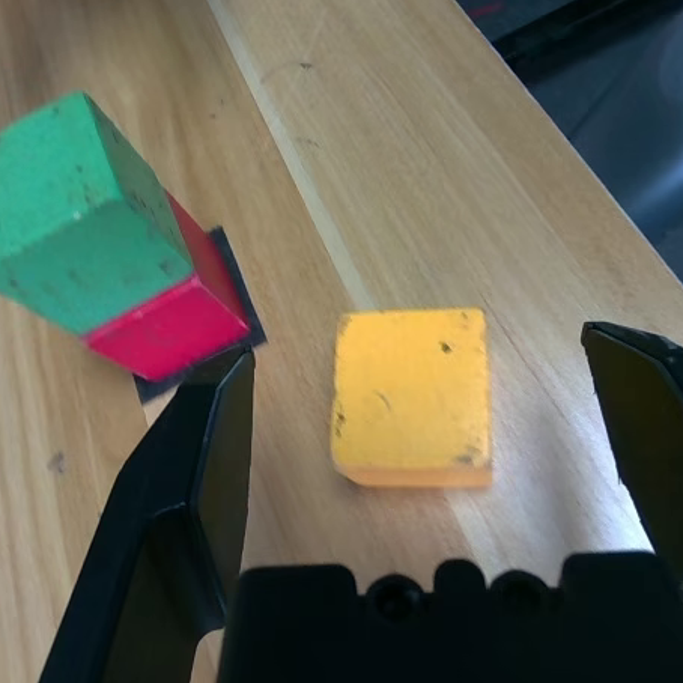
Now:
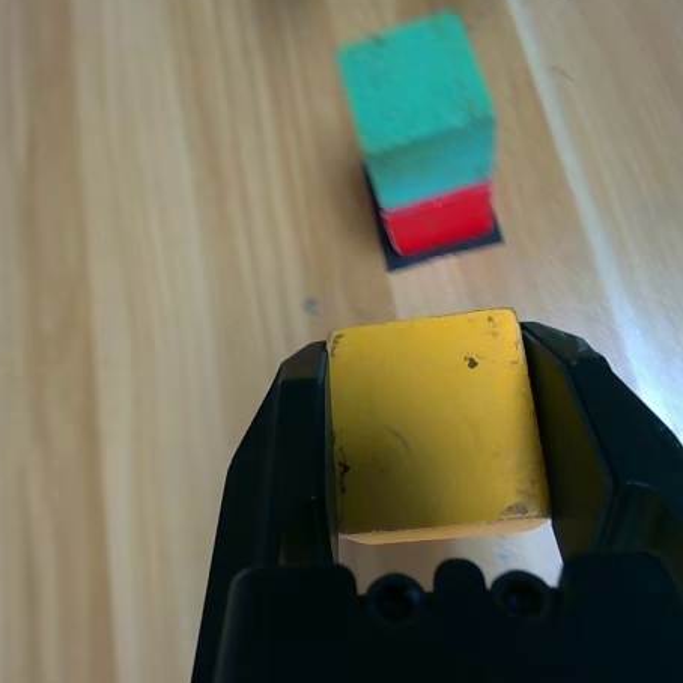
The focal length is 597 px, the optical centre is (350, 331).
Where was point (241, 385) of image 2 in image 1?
out of view
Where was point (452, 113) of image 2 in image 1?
[70, 206]
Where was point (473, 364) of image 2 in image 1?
moved
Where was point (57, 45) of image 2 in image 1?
out of view
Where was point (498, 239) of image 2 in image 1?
[260, 338]
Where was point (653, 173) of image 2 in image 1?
[419, 228]
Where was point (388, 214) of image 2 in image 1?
[83, 338]
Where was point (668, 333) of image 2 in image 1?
hidden
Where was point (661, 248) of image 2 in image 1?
hidden
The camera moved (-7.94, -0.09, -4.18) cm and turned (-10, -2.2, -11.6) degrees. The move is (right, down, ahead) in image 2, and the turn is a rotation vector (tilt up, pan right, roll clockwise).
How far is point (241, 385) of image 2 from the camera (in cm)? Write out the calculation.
Same point in image 1: out of view, so can't triangulate
Depth by eye ≈ 24.9 cm
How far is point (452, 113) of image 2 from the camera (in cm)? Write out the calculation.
Same point in image 1: (70, 206)
Lens distortion: small
Without the rotation = (70, 206) rotated by (10, 2.2, 11.6) degrees = (124, 40)
Disparity in x = 124 - 452 = -328 px
Pixels from centre = 124 - 350 = -226 px
Depth = (focal length * move right - pixels from centre * move ahead) / disparity = (597 * (-7.94) - (-226) * (-4.18)) / (-328) = (-4740.18 - 944.68) / (-328) = -5684.86 / (-328) = 17.3 cm
